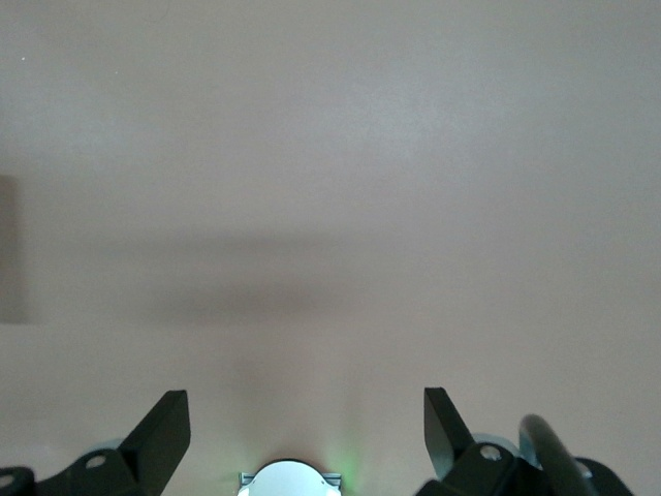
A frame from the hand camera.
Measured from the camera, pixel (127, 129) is 61.4 cm away.
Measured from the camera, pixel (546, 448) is 12.6 cm away.
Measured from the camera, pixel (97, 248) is 65.3 cm away.
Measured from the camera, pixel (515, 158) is 61.0 cm away.
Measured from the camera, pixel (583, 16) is 56.9 cm away.
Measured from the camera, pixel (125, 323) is 67.8 cm away.
